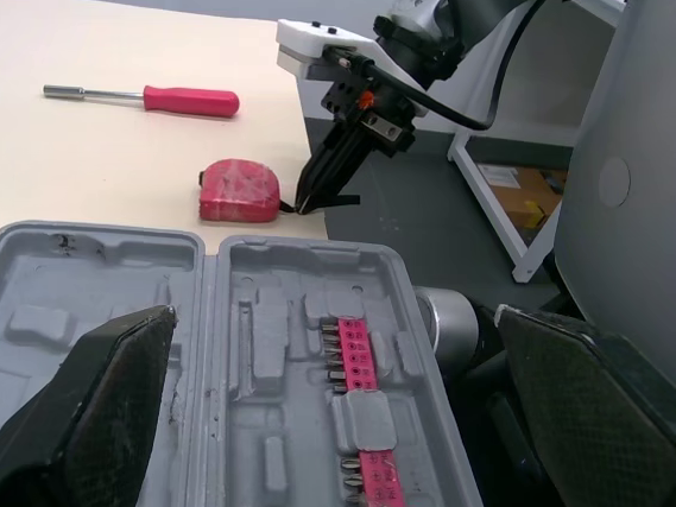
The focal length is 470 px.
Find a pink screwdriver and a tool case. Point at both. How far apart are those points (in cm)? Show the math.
Pink screwdriver: pixel (183, 101), depth ≈ 42.4 cm
Tool case: pixel (244, 482), depth ≈ 20.4 cm
Difference across the image ≈ 26.1 cm
Depth difference = 42.4 − 20.4 = 22.0 cm
Total distance = √(difference across the image² + depth difference²) = √(26.1² + 22.0²) = 34.1 cm
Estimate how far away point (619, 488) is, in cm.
6.4
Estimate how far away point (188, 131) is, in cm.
41.3
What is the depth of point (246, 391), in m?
0.232
